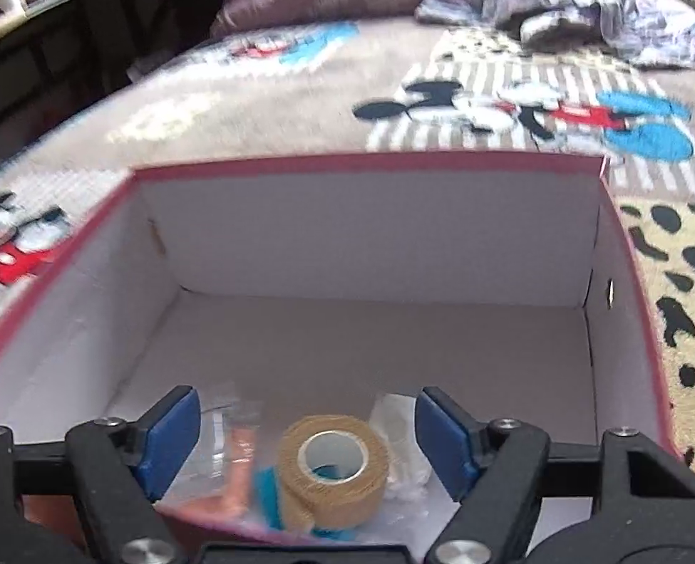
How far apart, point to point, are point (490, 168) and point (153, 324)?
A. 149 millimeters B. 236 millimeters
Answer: B
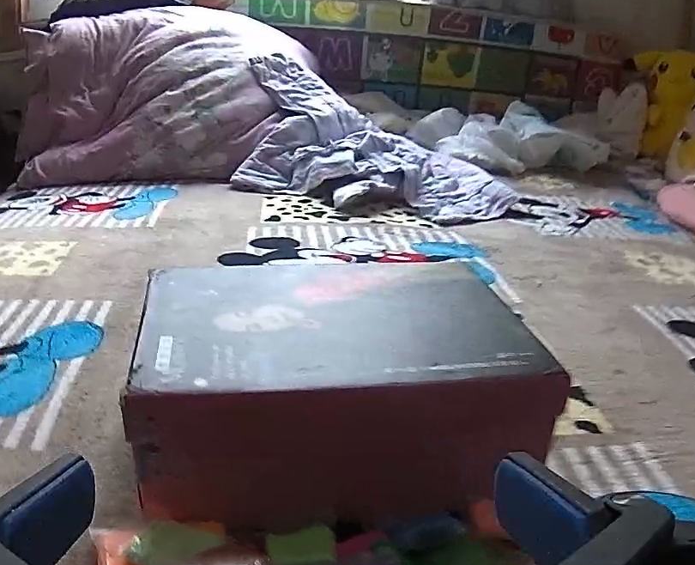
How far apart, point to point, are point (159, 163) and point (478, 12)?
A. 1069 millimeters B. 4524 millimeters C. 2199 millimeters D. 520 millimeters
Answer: A
